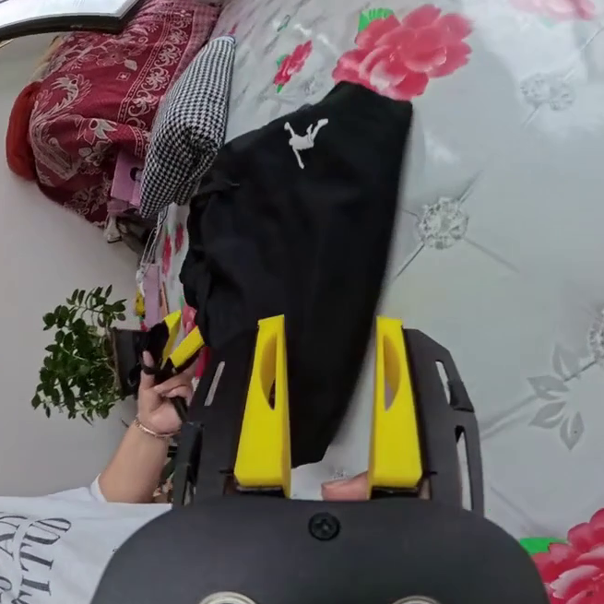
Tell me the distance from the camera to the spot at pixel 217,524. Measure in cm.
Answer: 4.0 centimetres.
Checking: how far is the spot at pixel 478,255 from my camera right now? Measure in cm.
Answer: 14.4 centimetres.
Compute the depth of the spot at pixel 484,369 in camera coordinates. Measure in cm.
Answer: 13.7 centimetres.
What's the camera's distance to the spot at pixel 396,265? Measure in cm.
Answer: 19.0 centimetres.
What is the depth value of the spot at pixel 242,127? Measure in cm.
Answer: 40.6 centimetres.
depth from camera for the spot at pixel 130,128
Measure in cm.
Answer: 70.6 centimetres.
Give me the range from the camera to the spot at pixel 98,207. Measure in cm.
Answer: 104.6 centimetres.
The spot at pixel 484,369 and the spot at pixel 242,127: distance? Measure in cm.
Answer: 50.2 centimetres.
